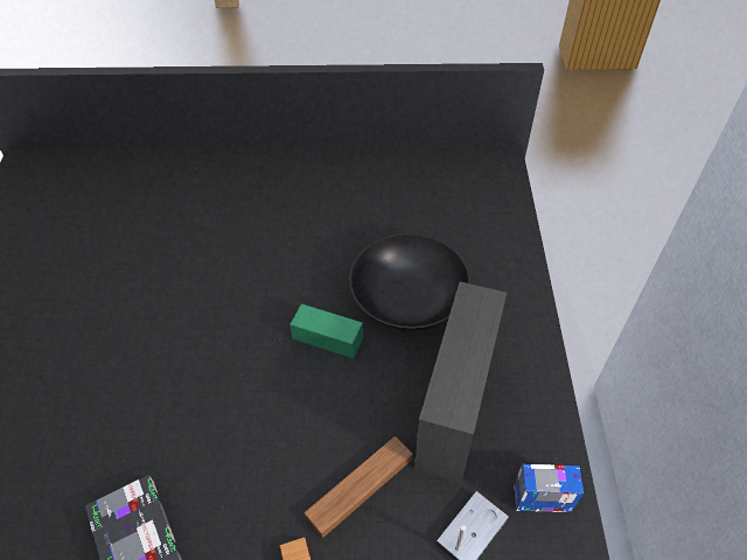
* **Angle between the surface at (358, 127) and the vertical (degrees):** 0 deg
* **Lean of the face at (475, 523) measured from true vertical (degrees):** 90 deg
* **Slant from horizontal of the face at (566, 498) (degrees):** 90 deg
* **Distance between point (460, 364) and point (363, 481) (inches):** 7.2 inches
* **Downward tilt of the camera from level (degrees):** 52 deg
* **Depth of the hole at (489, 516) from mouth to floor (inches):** 0.2 inches
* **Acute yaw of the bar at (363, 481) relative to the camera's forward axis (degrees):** 49 deg
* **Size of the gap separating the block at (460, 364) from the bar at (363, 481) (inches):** 0.2 inches
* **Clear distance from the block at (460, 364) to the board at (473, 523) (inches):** 0.8 inches
